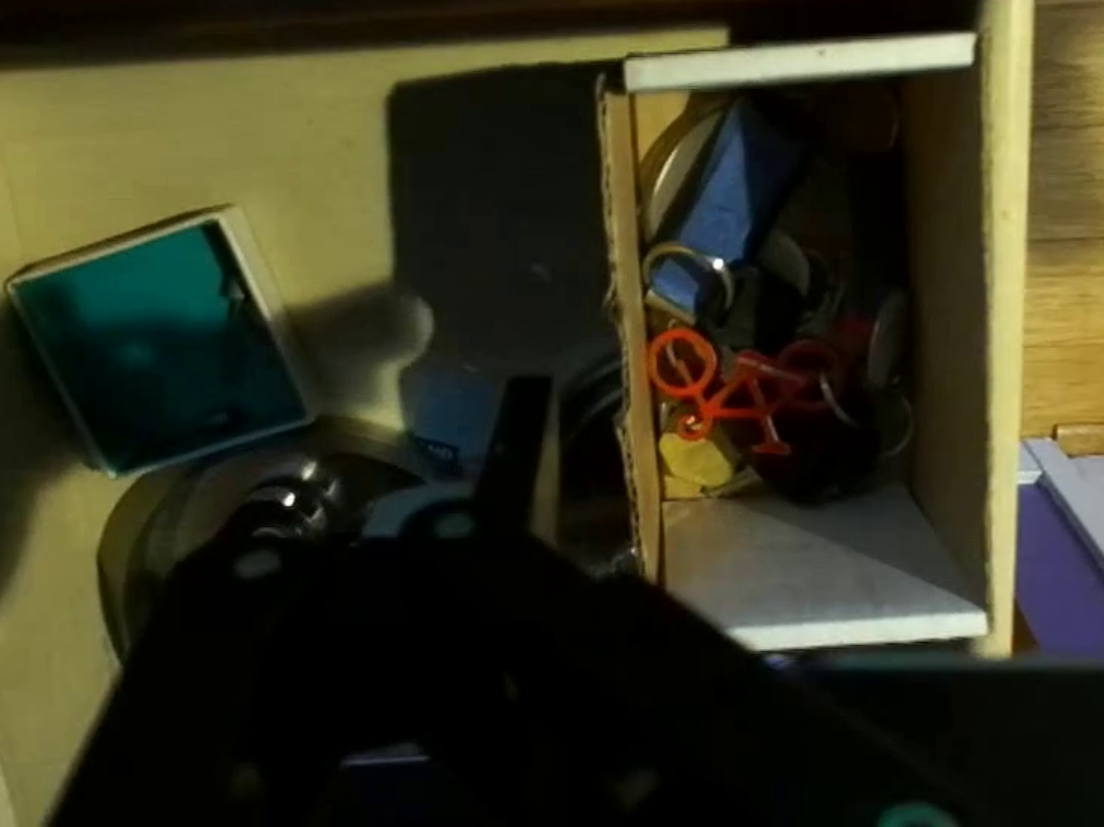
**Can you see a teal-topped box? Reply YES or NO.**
YES

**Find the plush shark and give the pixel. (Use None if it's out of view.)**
None

